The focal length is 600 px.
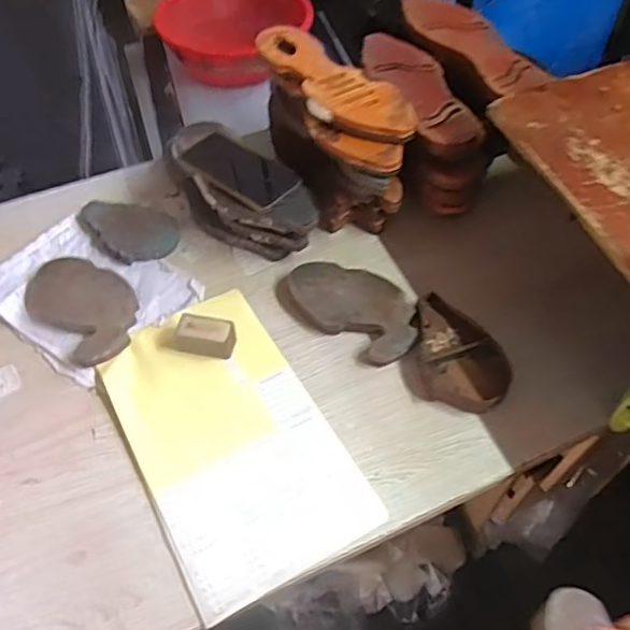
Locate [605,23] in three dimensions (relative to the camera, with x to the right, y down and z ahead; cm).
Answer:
(98.4, -98.8, 202.1)

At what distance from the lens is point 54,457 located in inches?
26.31

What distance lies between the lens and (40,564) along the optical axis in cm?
59.8

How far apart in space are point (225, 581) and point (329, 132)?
54.1 centimetres

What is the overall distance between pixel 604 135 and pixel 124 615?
71.9 centimetres

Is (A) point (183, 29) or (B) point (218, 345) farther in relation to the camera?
(A) point (183, 29)

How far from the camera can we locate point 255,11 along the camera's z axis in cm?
165.4

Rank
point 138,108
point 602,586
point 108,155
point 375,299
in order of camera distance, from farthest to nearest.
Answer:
point 138,108
point 602,586
point 108,155
point 375,299

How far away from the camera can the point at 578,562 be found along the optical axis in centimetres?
124.9

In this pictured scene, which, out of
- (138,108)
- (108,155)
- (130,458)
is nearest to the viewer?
(130,458)

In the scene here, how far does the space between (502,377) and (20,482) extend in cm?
55.1

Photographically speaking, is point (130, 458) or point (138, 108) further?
point (138, 108)

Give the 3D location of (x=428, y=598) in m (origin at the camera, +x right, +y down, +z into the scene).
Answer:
(0.207, 0.518, 1.091)

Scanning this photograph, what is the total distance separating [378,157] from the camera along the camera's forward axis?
75.2cm

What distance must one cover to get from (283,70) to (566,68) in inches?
59.62

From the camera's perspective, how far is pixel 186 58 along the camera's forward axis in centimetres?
157.0

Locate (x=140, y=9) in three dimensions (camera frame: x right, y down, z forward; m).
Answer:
(-0.518, -0.906, 1.769)

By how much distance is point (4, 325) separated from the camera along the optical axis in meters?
0.760

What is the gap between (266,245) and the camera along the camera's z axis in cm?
81.0

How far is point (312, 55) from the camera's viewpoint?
0.852 metres

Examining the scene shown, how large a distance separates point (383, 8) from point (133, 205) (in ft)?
2.468

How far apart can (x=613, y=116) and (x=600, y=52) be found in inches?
66.15

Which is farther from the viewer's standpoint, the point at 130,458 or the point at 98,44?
the point at 98,44
